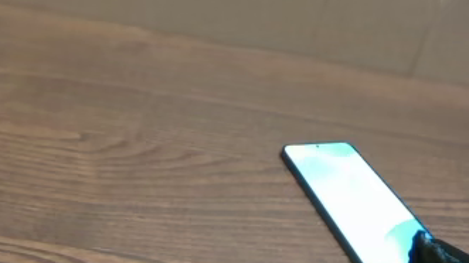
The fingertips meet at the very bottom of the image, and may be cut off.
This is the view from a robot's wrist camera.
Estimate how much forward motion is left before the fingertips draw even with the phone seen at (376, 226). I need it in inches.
~7.8 in

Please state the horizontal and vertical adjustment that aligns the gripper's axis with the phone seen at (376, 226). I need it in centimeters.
right: 14.0 cm, down: 17.1 cm

